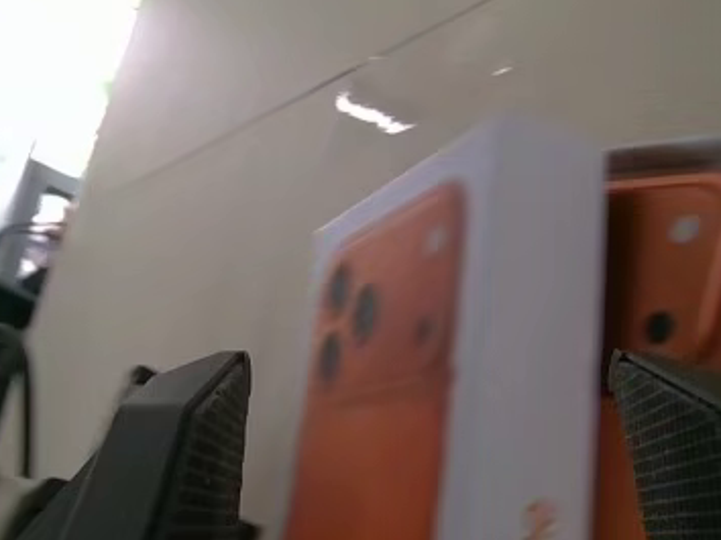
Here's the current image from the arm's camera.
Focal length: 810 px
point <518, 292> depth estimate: 16 cm
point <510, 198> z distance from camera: 16 cm
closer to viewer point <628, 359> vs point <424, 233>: Point <628, 359>
